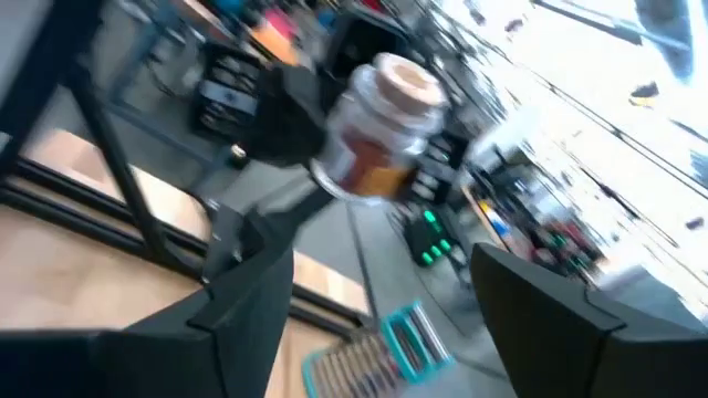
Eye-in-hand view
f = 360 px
From where this photo was taken, how far away is the point at column 308, row 128?
=> 0.18 m
distance camera the point at column 404, row 327
=> 0.59 m
the point at column 418, row 363 further from lens than the point at column 573, row 81
(yes/no)
=> No
Range to the point at column 466, row 333?
=> 3.57 m
In this photo, does the point at column 600, row 269 lie less than 5 m from the point the shot was taken from? (yes/no)
=> Yes
At what distance from the camera does the point at column 639, row 198 appear?
=> 3.68 m
